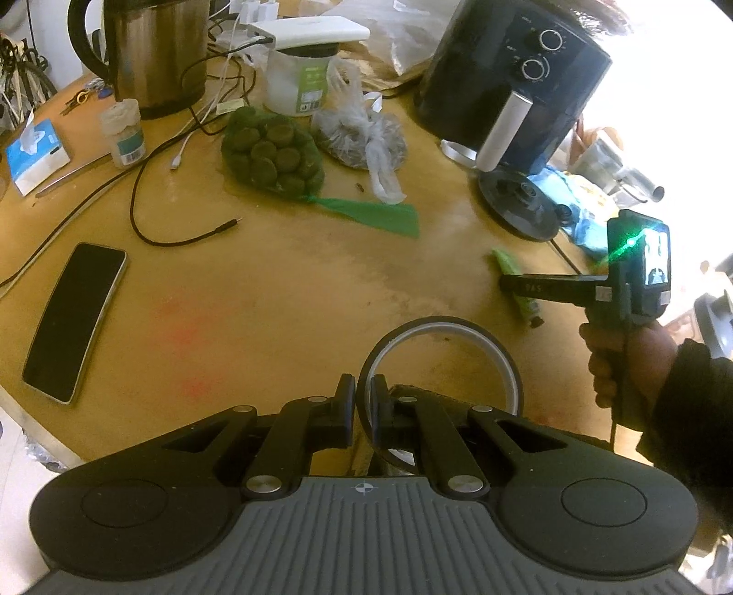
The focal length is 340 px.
In camera coordinates, point (x=131, y=395) has a depth of 17.6 centimeters.
Taking point (x=223, y=307) as the reference, point (x=253, y=162) is farther away by 4.0 centimeters.
Of point (x=391, y=437) and point (x=131, y=83), the camera is closer to point (x=391, y=437).
Straight-line distance, point (x=223, y=307) to point (x=391, y=437): 17.5 centimeters.
From the lens, point (x=247, y=446) is about 7.5 centimeters away.
Point (x=440, y=419) appears at a camera distance of 8.6 centimeters.
